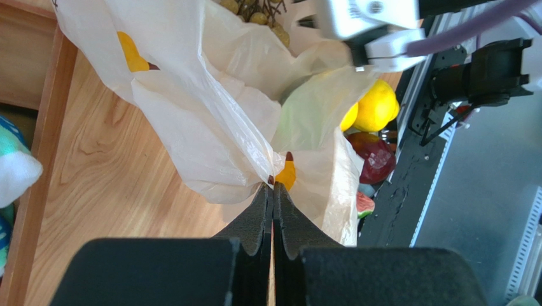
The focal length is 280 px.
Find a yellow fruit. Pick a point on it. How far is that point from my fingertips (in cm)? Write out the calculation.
Where the fingertips would meet: pixel (273, 189), depth ≈ 14.9 cm
Yellow fruit: pixel (377, 104), depth ≈ 37.0 cm
Ahead = object depth − fingertip depth = 37.0 − 14.9 = 22.1 cm
Right of the fingertips ≈ 13.9 cm
Down from the fingertips ≈ -8.7 cm
Total distance = √(ahead² + right² + down²) = √(22.1² + 13.9² + (-8.7)²) = 27.5 cm
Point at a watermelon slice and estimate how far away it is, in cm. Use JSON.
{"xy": [364, 203], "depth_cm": 39.7}
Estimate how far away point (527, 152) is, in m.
0.633
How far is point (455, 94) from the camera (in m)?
0.463
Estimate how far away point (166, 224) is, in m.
0.341
